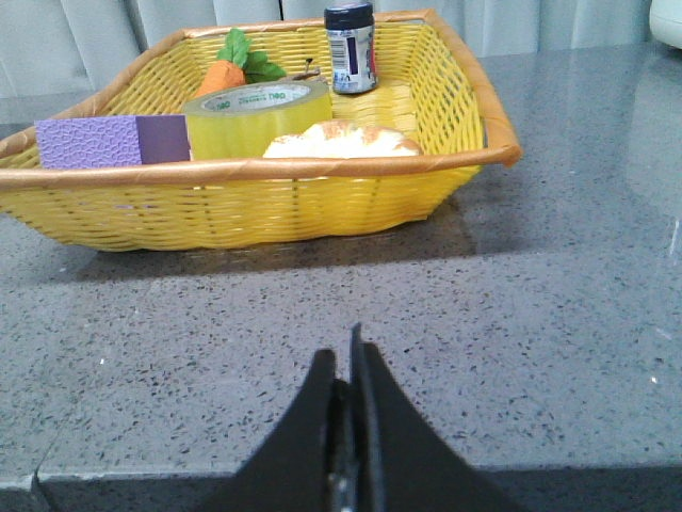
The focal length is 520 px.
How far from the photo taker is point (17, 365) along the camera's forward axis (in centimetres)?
23.9

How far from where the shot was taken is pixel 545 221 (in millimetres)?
305

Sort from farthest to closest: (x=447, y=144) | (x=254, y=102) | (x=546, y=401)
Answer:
(x=254, y=102) → (x=447, y=144) → (x=546, y=401)

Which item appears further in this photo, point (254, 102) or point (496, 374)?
point (254, 102)

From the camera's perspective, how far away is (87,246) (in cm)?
32.4

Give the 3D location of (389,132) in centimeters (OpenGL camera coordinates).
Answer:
(2.5, 6.4, -29.6)

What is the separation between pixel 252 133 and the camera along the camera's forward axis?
34.5 centimetres

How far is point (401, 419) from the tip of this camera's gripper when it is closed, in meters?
0.04

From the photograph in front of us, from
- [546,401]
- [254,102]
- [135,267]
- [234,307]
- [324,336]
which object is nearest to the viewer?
[546,401]

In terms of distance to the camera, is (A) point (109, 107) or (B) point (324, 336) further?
(A) point (109, 107)

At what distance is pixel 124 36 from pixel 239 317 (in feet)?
1.94

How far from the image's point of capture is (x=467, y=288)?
0.26 meters

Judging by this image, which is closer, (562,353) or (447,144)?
(562,353)

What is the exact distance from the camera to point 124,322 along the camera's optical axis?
0.853 ft

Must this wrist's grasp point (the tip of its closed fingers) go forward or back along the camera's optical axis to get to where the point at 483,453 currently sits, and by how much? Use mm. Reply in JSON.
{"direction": "forward", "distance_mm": 60}

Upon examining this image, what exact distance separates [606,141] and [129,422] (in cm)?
37.7

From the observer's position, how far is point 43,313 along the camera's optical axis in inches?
10.81

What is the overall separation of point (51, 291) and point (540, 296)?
258 millimetres

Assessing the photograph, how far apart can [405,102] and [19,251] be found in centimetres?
34.7

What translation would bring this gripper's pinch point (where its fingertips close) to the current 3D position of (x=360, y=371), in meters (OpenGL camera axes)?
(0.002, 0.008, 0.018)

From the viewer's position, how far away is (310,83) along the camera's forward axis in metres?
0.42

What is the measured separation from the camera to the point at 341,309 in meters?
0.25

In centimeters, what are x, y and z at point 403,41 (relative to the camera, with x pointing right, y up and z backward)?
(6.2, 21.8, -56.0)

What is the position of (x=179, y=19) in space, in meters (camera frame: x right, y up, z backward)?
(-0.217, 0.295, -0.690)

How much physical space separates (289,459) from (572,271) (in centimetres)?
22.2

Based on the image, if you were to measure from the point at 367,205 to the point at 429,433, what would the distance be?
206mm

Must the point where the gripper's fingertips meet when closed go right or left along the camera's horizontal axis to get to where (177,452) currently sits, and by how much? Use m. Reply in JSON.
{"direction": "left", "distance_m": 0.061}
